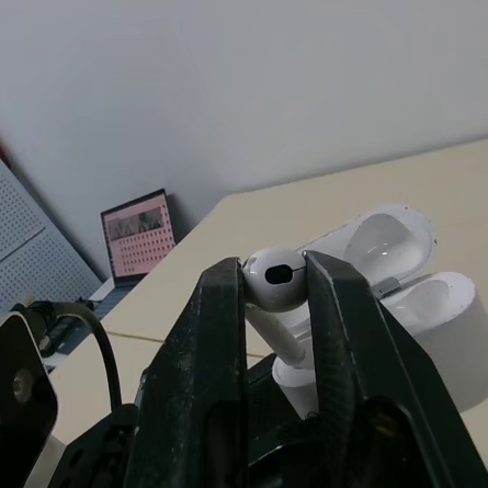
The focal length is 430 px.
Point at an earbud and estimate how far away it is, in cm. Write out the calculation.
Position in the image: (275, 271)
Edge pixels: (272, 248), (276, 311)
Size in the image = √((276 - 272)² + (311 - 248)²) = 63 px
True size ≈ 1.4 cm
Distance = focal length · true size / size in the image = 430 · 1.4 / 63 = 9.6 cm
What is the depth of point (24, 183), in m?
1.311
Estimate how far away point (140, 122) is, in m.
0.881
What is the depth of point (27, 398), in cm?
12.9
